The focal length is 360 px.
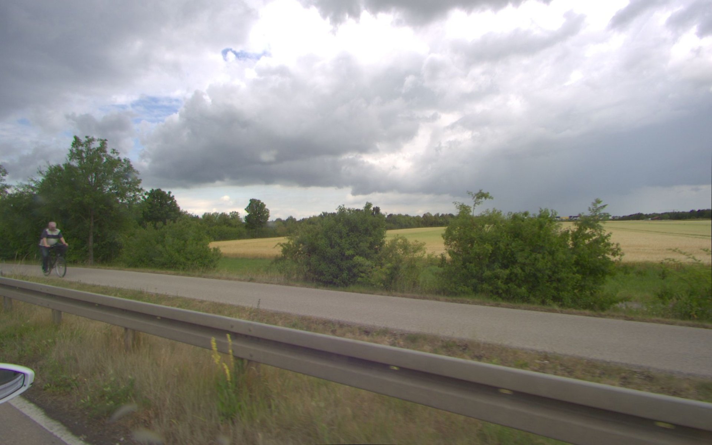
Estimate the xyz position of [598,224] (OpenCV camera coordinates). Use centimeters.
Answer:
(529, -9, 796)

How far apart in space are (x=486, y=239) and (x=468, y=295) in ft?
4.79

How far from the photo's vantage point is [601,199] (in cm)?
802

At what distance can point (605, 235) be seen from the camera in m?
8.35

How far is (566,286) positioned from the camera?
307 inches

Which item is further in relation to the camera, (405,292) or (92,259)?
(92,259)

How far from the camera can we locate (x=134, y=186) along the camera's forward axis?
60.2 feet

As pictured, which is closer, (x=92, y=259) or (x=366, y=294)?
(x=366, y=294)

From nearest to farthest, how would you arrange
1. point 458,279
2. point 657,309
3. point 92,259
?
point 657,309
point 458,279
point 92,259

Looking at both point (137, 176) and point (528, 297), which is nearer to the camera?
point (528, 297)

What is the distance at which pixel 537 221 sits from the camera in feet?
28.5

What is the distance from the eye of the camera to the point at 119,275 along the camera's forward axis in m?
12.7

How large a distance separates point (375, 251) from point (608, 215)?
5811 mm

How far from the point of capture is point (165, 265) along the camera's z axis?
1658cm

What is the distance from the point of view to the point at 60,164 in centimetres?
1711

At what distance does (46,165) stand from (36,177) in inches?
110

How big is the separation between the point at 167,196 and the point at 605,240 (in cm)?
6310

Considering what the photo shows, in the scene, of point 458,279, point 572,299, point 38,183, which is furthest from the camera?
point 38,183

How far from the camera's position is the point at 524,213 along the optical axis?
355 inches

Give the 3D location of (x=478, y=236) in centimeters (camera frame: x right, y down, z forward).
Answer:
(304, 17, 903)

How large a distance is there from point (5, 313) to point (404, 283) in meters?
8.27

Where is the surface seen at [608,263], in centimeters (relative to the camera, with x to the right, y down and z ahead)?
(531, 69, 767)

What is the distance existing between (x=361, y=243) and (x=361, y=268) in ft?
2.26
